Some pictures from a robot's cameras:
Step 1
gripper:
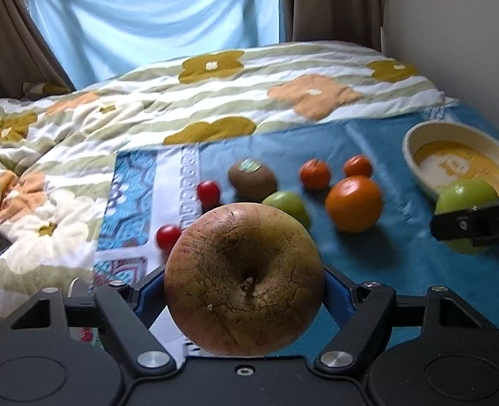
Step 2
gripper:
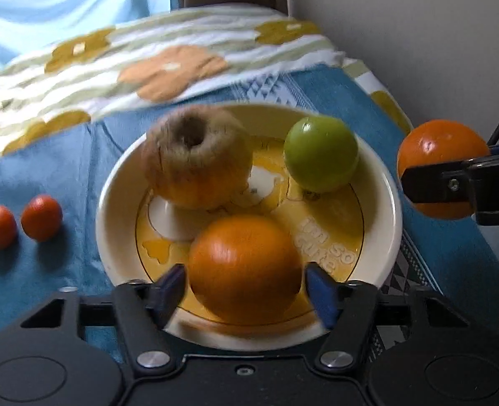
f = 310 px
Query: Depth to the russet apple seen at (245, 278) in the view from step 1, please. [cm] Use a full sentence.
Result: The estimated depth of the russet apple seen at (245, 278) in the view from step 1 from the camera is 12.3 cm.
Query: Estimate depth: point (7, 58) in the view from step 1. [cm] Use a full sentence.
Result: The z-distance from the camera to point (7, 58) in the view from step 1 is 115.2 cm.
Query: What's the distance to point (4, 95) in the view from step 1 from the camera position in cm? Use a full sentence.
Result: The z-distance from the camera to point (4, 95) in the view from step 1 is 124.9 cm.
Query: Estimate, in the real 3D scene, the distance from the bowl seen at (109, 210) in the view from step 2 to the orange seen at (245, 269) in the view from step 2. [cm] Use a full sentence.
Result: distance from the bowl seen at (109, 210) in the view from step 2 to the orange seen at (245, 269) in the view from step 2 is roughly 11.5 cm
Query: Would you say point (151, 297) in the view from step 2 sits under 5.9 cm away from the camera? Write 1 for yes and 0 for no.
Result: 0
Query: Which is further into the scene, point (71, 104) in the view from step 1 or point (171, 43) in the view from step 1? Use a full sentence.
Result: Of point (71, 104) in the view from step 1 and point (171, 43) in the view from step 1, the one farther from the camera is point (171, 43) in the view from step 1.
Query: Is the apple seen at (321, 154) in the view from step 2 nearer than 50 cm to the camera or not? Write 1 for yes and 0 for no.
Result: 1
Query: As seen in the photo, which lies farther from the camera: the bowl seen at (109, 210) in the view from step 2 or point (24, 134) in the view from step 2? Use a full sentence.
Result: Seen from the camera, of the bowl seen at (109, 210) in the view from step 2 and point (24, 134) in the view from step 2 the further one is point (24, 134) in the view from step 2.
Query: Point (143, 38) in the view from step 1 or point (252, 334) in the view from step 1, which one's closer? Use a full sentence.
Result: Of point (252, 334) in the view from step 1 and point (143, 38) in the view from step 1, the one in front from the camera's view is point (252, 334) in the view from step 1.
